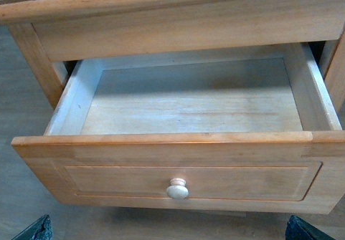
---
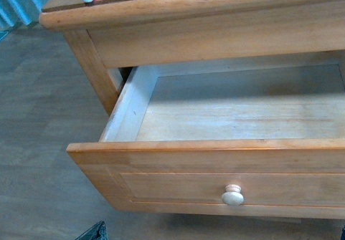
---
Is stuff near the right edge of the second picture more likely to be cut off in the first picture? no
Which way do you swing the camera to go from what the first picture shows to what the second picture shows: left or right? left
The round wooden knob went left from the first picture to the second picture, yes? no
